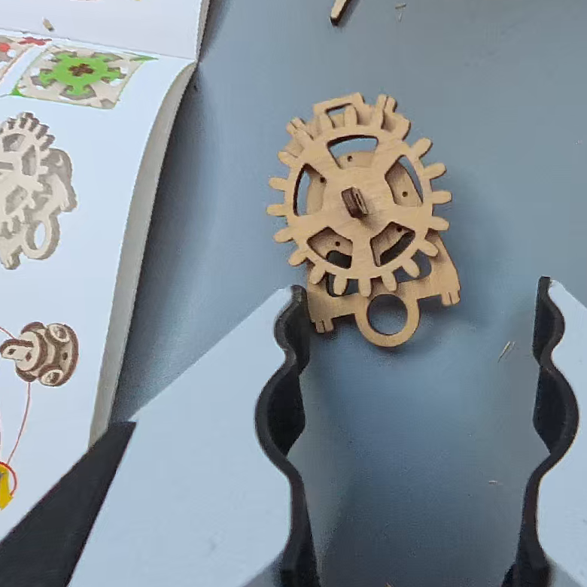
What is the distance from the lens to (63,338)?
15.7cm

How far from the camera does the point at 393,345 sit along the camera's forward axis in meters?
0.149

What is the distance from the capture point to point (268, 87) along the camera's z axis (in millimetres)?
180

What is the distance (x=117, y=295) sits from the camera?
157mm

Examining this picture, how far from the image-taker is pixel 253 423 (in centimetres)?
9.4

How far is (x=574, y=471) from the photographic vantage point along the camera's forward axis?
75 mm
